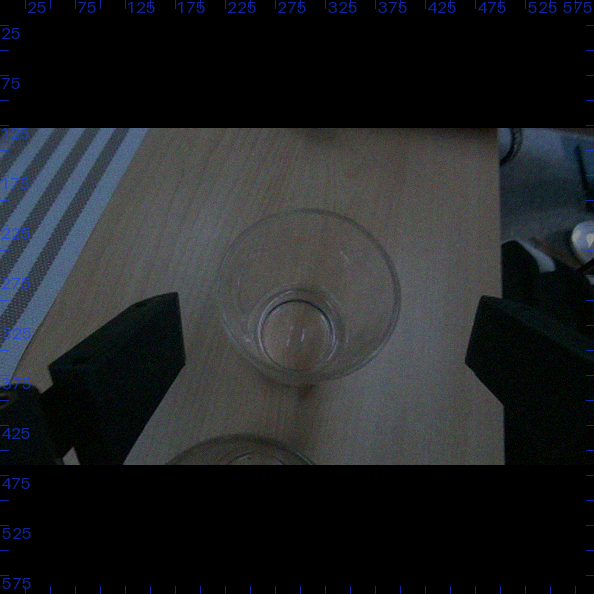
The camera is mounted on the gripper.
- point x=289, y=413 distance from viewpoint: 183 millimetres
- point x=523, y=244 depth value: 283 millimetres
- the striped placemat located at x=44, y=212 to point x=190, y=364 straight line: 160 millimetres
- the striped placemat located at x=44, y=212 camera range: 219 millimetres
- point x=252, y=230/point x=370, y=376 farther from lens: point x=370, y=376
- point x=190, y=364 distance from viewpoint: 189 millimetres
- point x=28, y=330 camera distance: 190 millimetres
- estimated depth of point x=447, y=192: 248 millimetres
